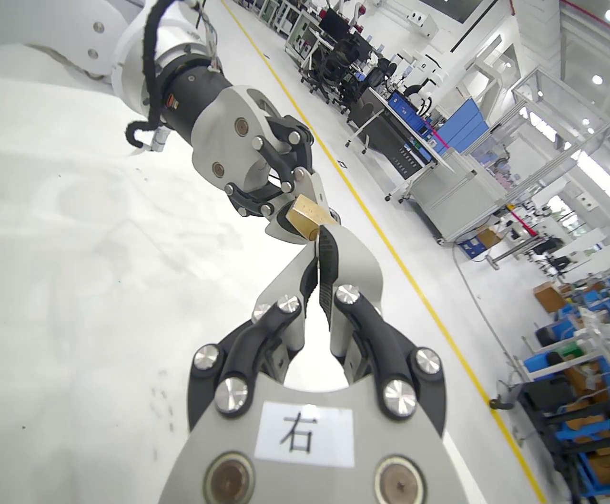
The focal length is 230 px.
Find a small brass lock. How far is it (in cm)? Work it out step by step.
Position in the image: (308, 215)
Edges: (297, 231), (321, 206)
Size in pixels = sqrt((321 - 297)^2 + (231 - 206)^2) = 35 px
Actual size: about 2.5 cm
Distance = focal length * actual size / size in pixels = 230 * 2.5 / 35 = 16.4 cm
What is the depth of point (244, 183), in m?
0.167
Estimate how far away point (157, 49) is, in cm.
14.3
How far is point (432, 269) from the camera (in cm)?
229.6
